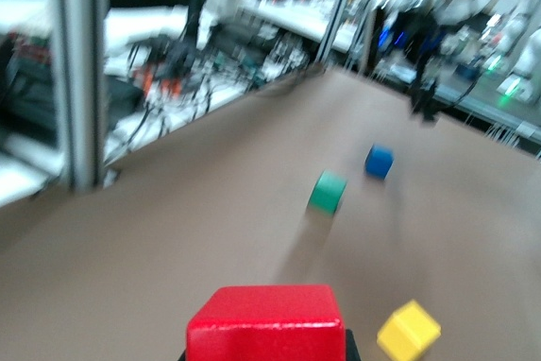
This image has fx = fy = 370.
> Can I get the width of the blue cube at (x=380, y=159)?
I'd put it at 58 millimetres.
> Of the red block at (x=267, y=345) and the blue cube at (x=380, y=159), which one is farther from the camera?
Looks like the blue cube.
